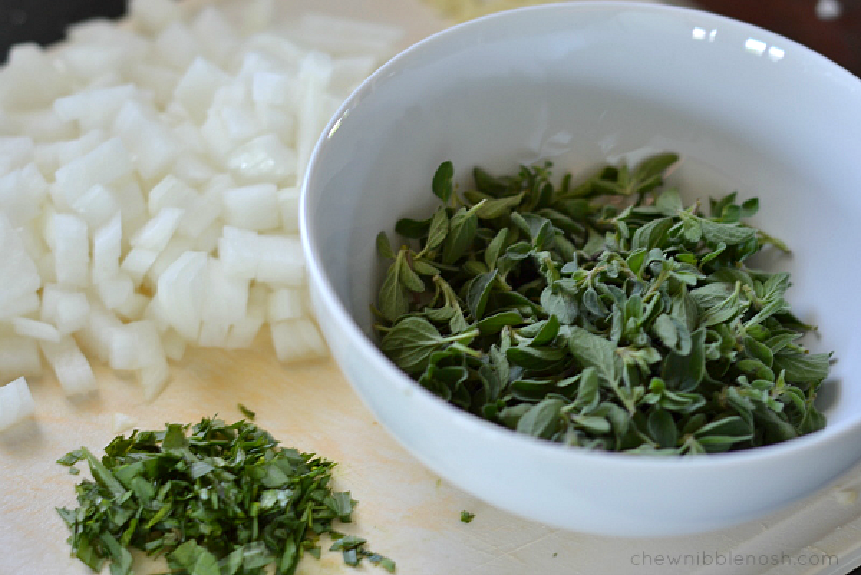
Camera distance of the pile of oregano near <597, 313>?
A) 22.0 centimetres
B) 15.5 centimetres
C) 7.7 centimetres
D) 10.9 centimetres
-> A
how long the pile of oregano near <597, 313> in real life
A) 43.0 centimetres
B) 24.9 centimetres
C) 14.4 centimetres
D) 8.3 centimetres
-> D
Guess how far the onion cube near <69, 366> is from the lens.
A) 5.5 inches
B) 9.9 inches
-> B
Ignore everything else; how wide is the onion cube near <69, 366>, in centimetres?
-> 0.7 centimetres
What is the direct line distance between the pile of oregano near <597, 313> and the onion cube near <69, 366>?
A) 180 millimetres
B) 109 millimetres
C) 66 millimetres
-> B
